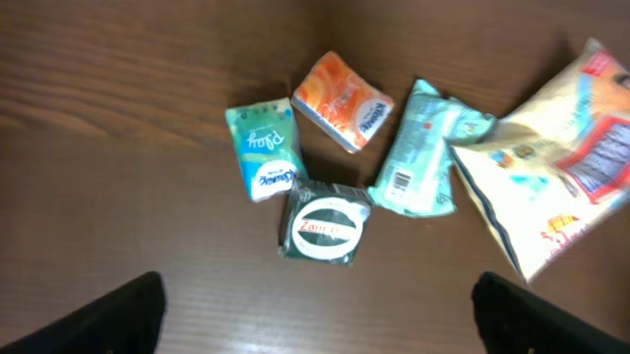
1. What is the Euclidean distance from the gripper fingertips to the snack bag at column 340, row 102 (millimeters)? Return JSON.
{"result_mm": 194}
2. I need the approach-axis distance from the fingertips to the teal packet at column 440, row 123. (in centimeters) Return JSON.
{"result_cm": 19.7}
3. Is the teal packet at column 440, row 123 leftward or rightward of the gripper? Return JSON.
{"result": "right"}
